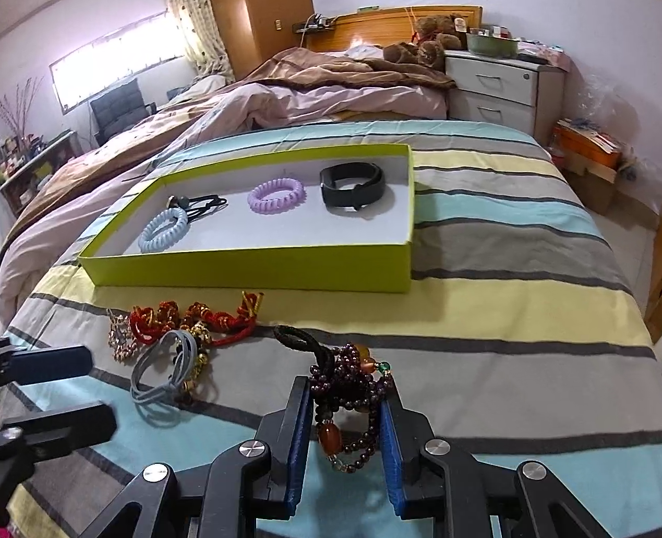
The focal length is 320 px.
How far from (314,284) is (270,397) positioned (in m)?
0.070

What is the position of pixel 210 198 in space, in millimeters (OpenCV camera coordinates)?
(-127, -77, 318)

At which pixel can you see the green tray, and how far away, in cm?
(250, 270), 18.6 cm

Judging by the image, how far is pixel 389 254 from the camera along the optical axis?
0.160 metres

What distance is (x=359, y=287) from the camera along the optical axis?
179 millimetres

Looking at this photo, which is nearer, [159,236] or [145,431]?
[145,431]

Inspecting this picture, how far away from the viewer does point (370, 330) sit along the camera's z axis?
0.162 m

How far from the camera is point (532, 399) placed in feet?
0.377

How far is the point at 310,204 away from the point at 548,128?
129.6cm

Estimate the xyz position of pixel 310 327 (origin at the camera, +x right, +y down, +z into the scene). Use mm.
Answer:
(-11, 31, 169)

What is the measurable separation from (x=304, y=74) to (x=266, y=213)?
3.561 feet

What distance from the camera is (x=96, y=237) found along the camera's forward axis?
24.9cm

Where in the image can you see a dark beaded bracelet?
(349, 400)

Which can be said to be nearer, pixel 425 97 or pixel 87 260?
pixel 87 260

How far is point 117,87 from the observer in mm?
1942

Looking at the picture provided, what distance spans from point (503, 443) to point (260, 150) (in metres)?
0.423

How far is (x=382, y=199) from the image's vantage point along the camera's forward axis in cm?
25.7

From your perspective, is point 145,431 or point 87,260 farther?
point 87,260

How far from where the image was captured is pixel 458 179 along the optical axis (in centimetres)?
27.0
